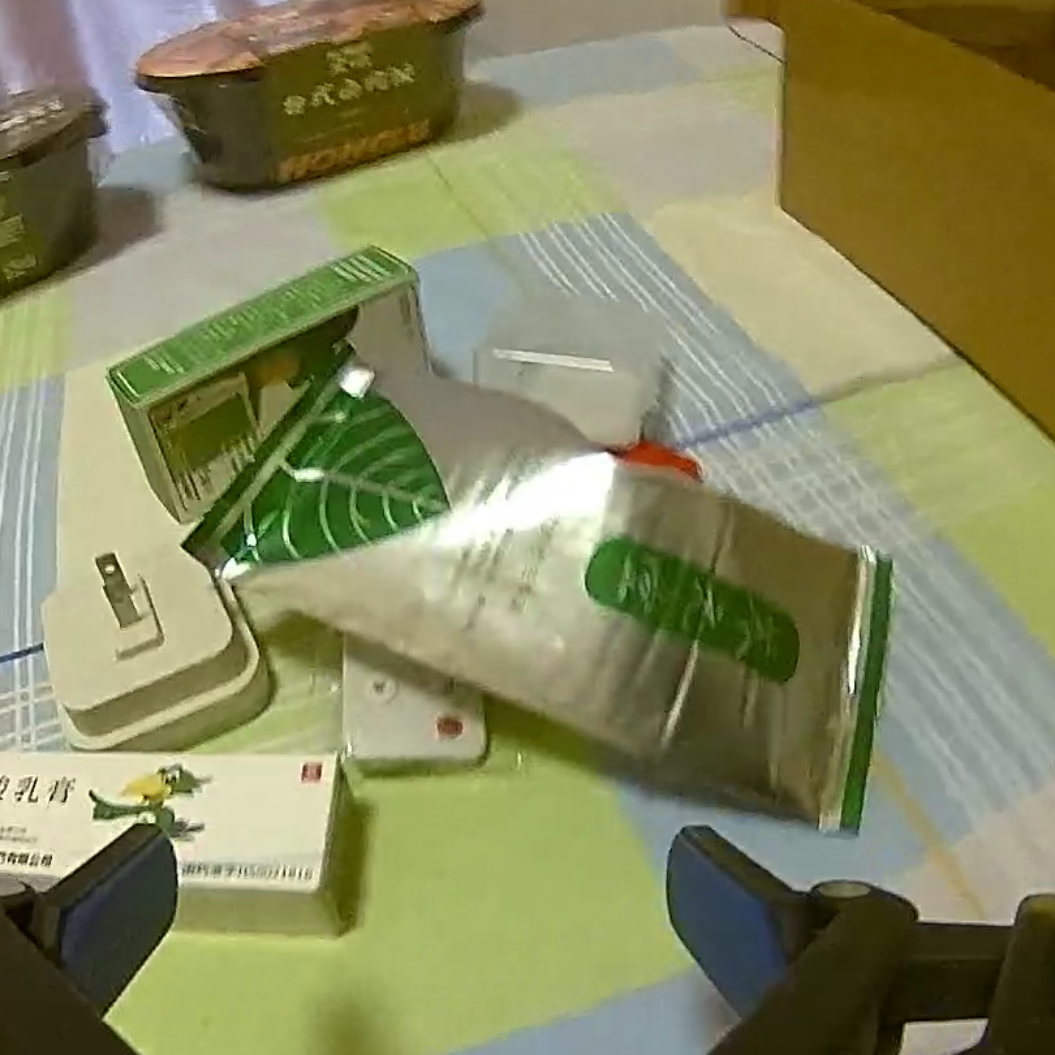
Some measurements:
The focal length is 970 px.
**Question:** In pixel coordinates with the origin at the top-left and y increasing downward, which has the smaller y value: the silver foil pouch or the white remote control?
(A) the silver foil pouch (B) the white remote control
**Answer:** A

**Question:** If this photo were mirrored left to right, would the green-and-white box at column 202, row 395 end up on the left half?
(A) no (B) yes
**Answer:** A

